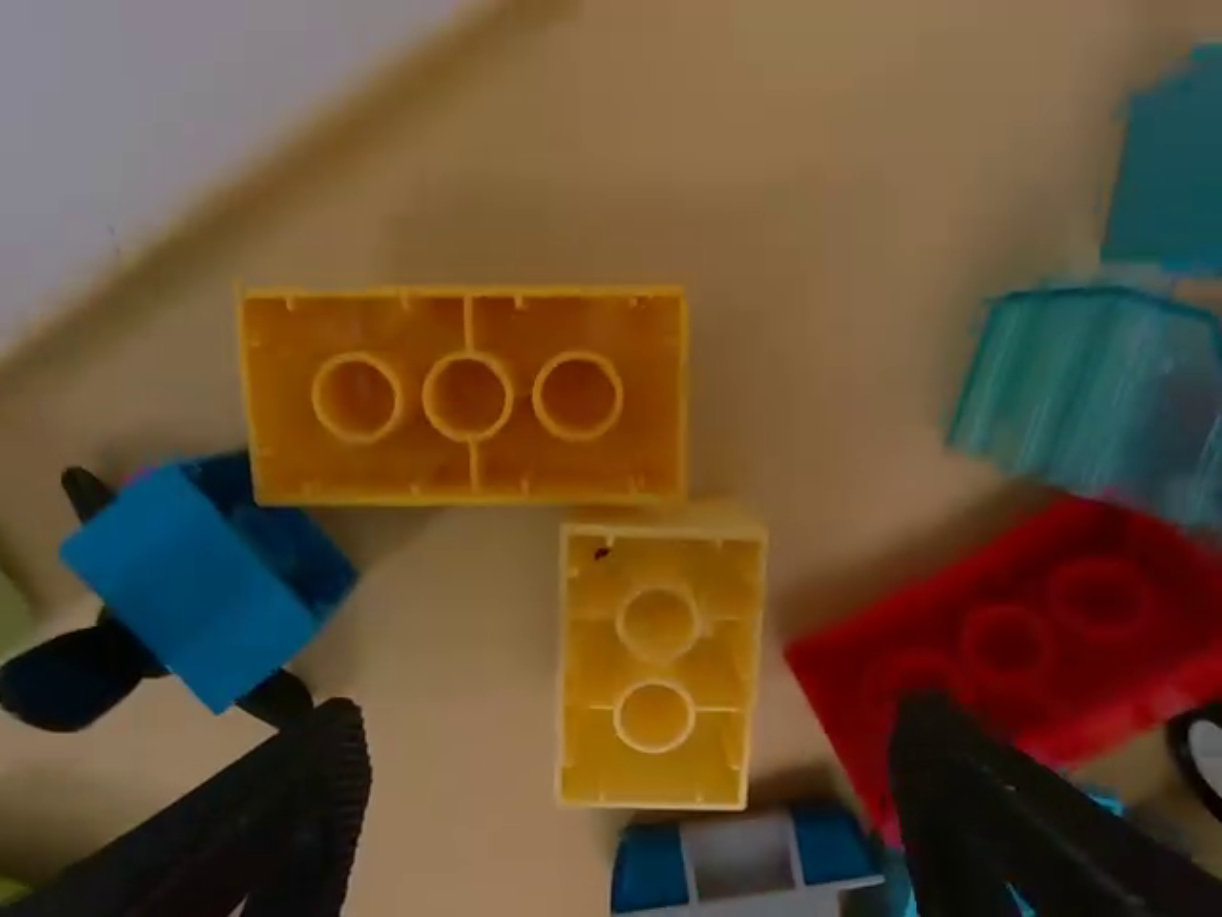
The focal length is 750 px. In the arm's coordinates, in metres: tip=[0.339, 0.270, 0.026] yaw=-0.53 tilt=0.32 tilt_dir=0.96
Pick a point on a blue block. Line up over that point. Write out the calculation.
Blue block: at (222, 581)
Going straight down, the gripper lands at: (626, 655)
Error right in the picture: about -0.060 m
Error up in the picture: about 0.015 m
Picture right, in the arm's axes = (cos(yaw), sin(yaw)) = (cos(-0.53), sin(-0.53)) = (0.863, -0.506)
Picture up, in the arm's axes = (-sin(yaw), cos(yaw)) = (0.506, 0.863)
Move = error right * picture right + error up * picture up = -0.060 * (0.863, -0.506) + 0.015 * (0.506, 0.863) = (-0.044, 0.043) m
New position = tip + move = (0.339, 0.270) + (-0.044, 0.043) = (0.295, 0.313) m
Distance to move = sqrt((-0.044)^2 + 0.043^2) = 0.062 m
Already lined up (within 0.02 m)? 0.062 >= 0.02, so no
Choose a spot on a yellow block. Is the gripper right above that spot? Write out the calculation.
Yellow block: at (405, 396)
Going straight down, the gripper lands at: (626, 655)
Error right in the picture: about -0.033 m
Error up in the picture: about 0.042 m
Picture right, in the arm's axes = (cos(yaw), sin(yaw)) = (cos(-0.53), sin(-0.53)) = (0.863, -0.506)
Picture up, in the arm's axes = (-sin(yaw), cos(yaw)) = (0.506, 0.863)
Move = error right * picture right + error up * picture up = -0.033 * (0.863, -0.506) + 0.042 * (0.506, 0.863) = (-0.007, 0.053) m
New position = tip + move = (0.339, 0.270) + (-0.007, 0.053) = (0.332, 0.323) m
Distance to move = sqrt((-0.007)^2 + 0.053^2) = 0.053 m
Lined up (within 0.02 m)? 0.053 >= 0.02, so no
